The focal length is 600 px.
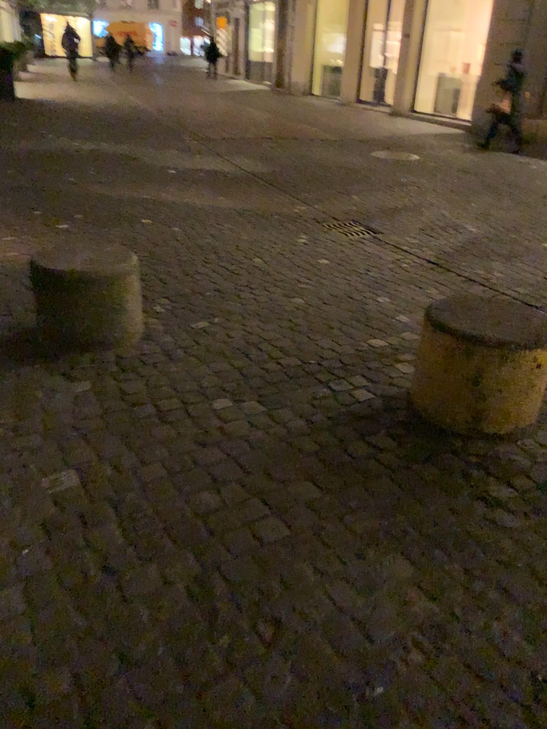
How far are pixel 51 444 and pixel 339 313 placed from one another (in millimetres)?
1877

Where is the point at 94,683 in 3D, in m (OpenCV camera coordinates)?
(-0.40, 0.73, 1.34)

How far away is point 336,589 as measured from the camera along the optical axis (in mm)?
1604

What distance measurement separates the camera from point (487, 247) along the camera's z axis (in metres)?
4.87

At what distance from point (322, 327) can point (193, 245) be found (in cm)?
170

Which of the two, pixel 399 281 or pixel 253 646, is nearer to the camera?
pixel 253 646

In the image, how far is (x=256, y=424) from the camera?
235 cm

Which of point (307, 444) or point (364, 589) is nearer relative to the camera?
point (364, 589)

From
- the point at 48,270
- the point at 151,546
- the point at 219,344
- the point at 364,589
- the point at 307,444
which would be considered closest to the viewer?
the point at 364,589

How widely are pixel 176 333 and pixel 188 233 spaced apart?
1.93 metres

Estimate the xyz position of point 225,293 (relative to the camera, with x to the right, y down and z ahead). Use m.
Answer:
(-0.29, -0.39, 3.72)

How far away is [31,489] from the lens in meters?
1.95

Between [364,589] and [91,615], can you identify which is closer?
[91,615]

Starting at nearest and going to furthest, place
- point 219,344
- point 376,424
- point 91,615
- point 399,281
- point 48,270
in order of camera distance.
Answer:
point 91,615 < point 376,424 < point 48,270 < point 219,344 < point 399,281

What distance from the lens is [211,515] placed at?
1.85 metres

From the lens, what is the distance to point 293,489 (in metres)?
1.98

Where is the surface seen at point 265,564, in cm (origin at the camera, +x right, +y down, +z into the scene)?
(-2, 58, 168)

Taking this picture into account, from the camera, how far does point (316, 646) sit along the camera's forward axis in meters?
1.44

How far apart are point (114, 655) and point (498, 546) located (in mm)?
1107

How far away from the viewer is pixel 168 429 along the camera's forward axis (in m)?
2.29

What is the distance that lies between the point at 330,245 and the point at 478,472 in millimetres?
3005

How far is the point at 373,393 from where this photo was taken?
2.63 m

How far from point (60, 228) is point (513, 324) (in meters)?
3.82
